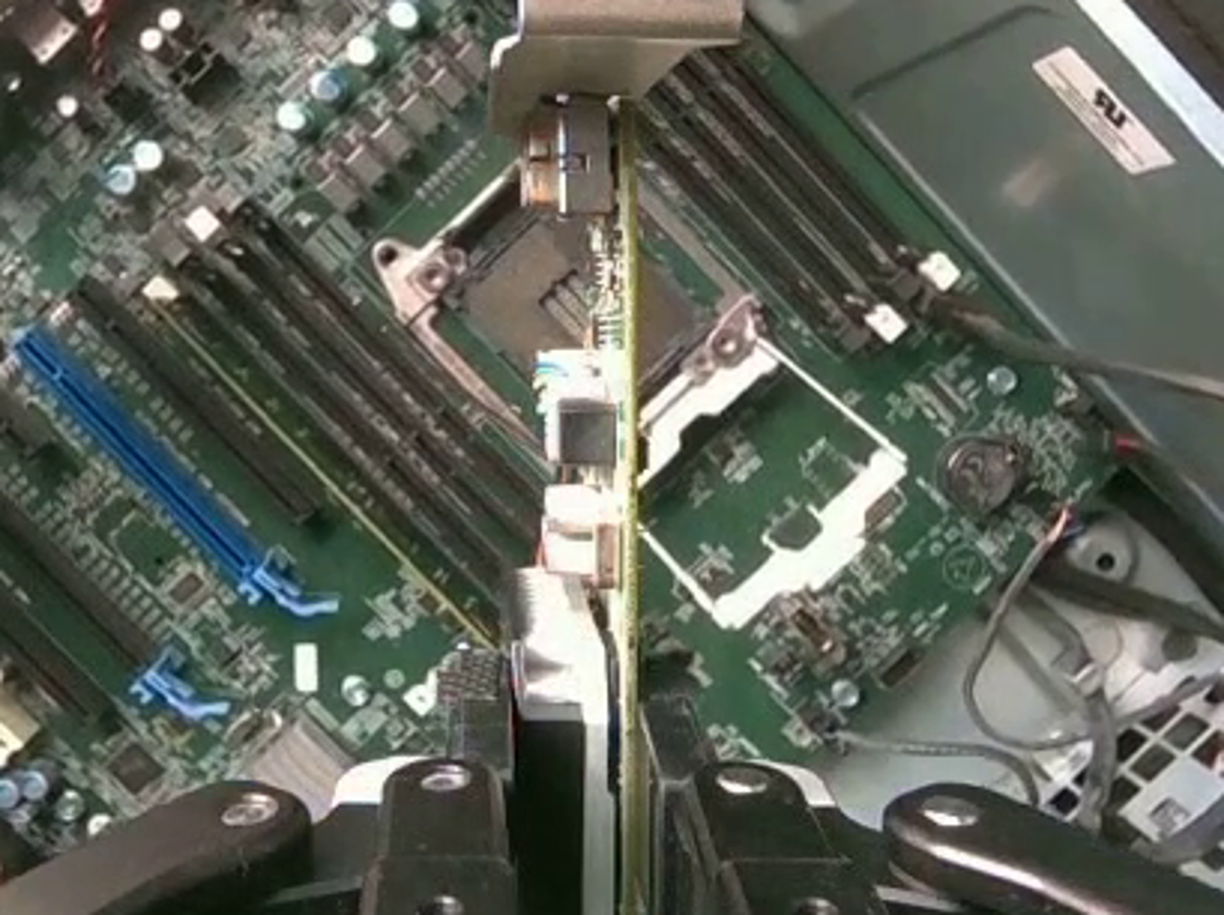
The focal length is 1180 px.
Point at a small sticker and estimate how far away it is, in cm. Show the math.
Position in the image: (1066, 73)
Edge pixels: (1051, 56), (1153, 169)
Size in the image = sqrt((1153 - 1051)^2 + (169 - 56)^2) = 152 px
Actual size: about 3.0 cm
Distance = focal length * actual size / size in the image = 1180 * 3.0 / 152 = 23.3 cm
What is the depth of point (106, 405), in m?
0.32
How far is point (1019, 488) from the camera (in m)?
0.34
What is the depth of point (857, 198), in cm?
32.9
